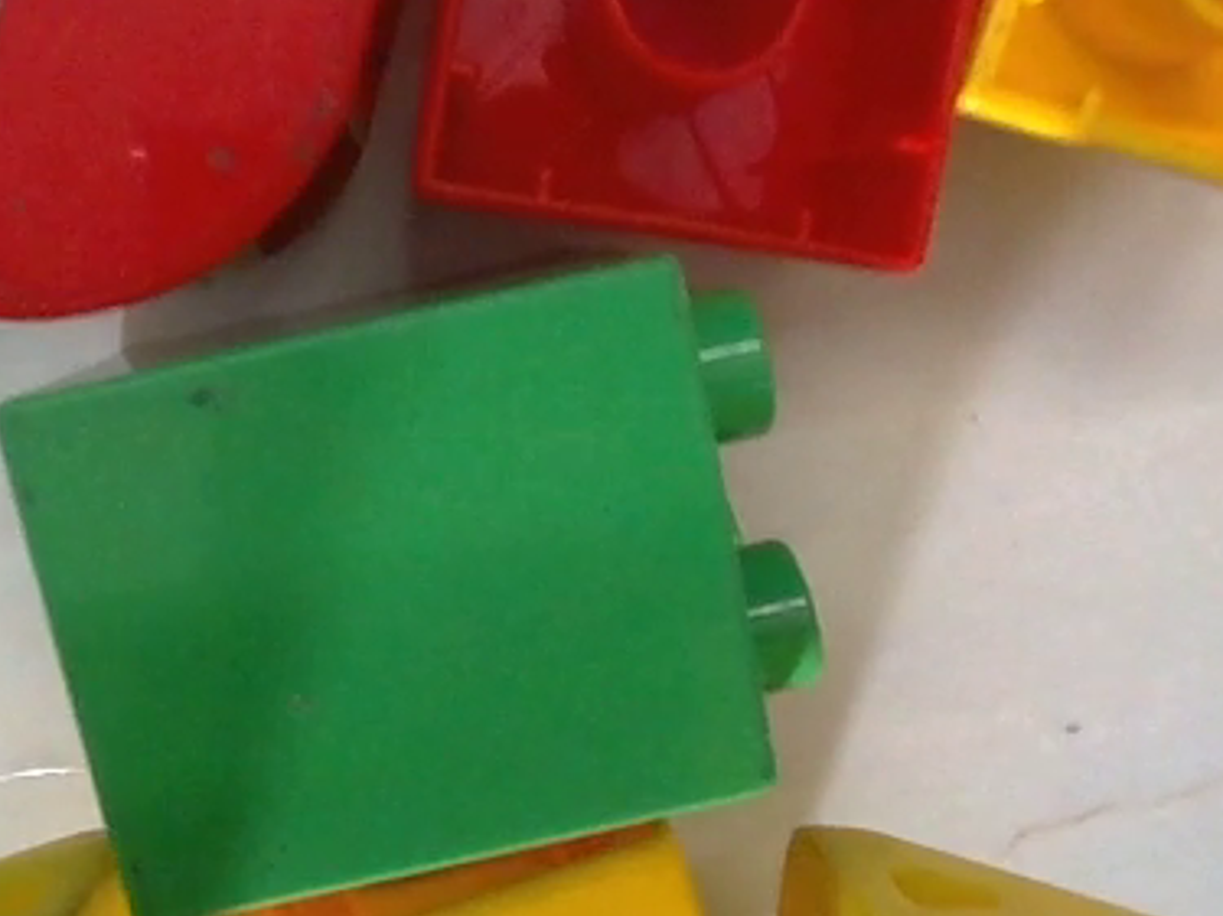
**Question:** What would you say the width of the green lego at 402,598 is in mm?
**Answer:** 37

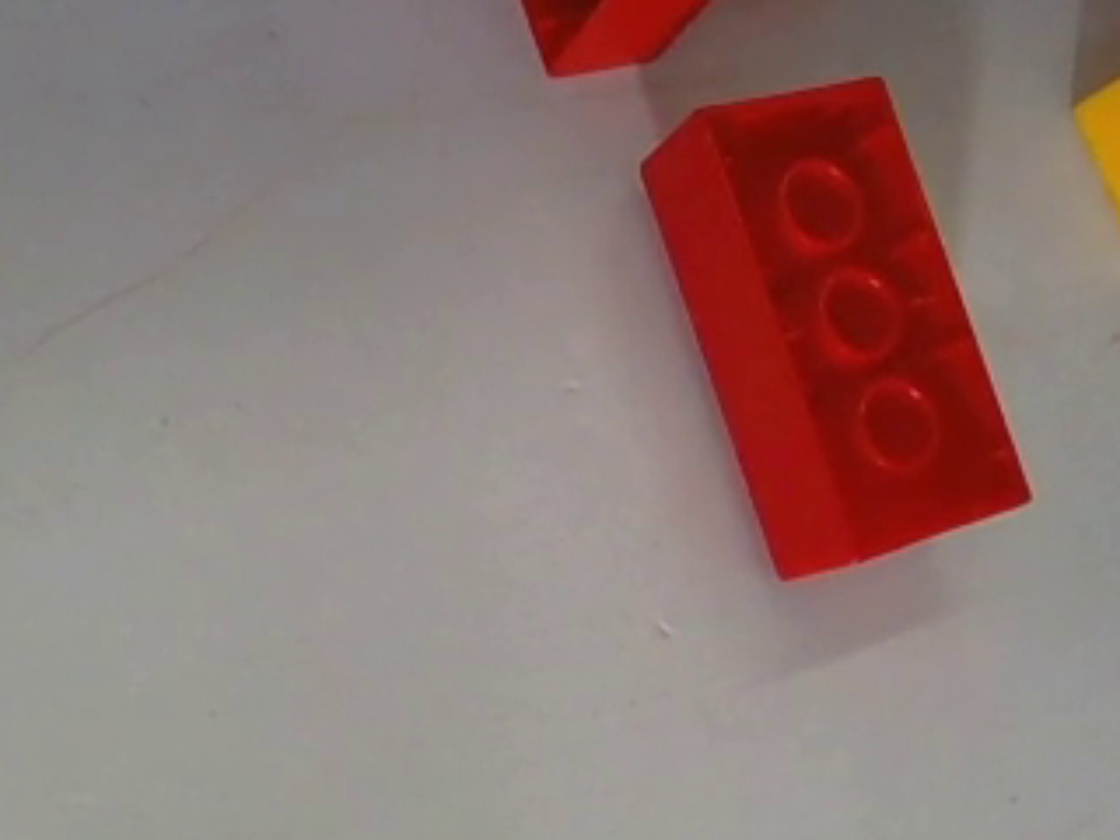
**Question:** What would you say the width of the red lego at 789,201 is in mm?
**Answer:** 36

